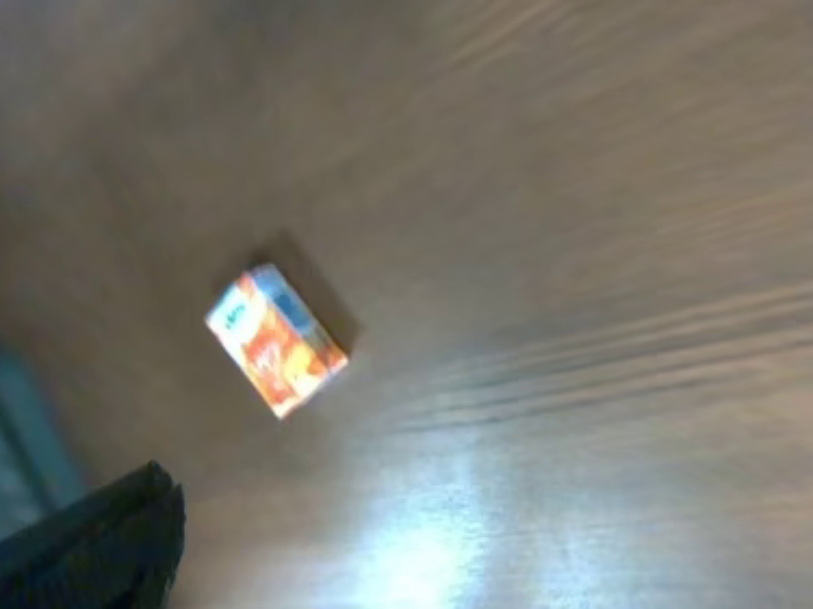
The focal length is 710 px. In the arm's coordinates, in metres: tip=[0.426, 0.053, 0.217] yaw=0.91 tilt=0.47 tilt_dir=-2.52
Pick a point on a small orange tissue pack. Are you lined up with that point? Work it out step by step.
Small orange tissue pack: at (280, 345)
Going straight down, the gripper lands at: (757, 192)
Offset right in the image ≈ -0.248 m
Offset up in the image ≈ -0.112 m
Image right, in the arm's axes = (cos(yaw), sin(yaw)) = (cos(0.91), sin(0.91)) = (0.614, 0.790)
Image up, in the arm's axes = (-sin(yaw), cos(yaw)) = (-0.790, 0.614)
Move = offset right · image right + offset up · image up = -0.248 · (0.614, 0.790) + (-0.112) · (-0.790, 0.614) = (-0.064, -0.265) m
Goal = tip + move = (0.426, 0.053) + (-0.064, -0.265) = (0.362, -0.212) m
Distance to move = √((-0.064)² + (-0.265)²) = 0.273 m
Lined up (within 0.02 m)? 0.273 ≥ 0.02, so no
